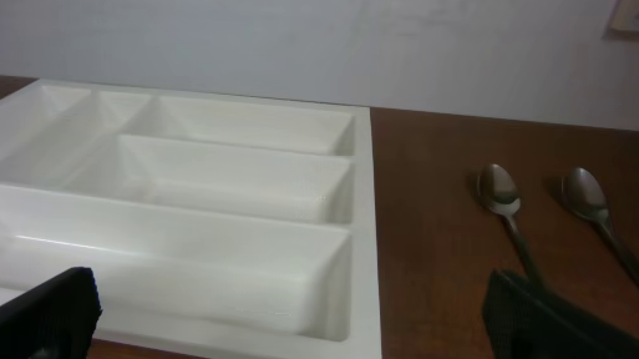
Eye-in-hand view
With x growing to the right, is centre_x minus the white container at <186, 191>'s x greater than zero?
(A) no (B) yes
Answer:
(B)
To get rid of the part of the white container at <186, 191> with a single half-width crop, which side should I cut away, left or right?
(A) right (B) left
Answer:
(B)
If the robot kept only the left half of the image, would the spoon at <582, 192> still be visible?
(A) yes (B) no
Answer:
(B)
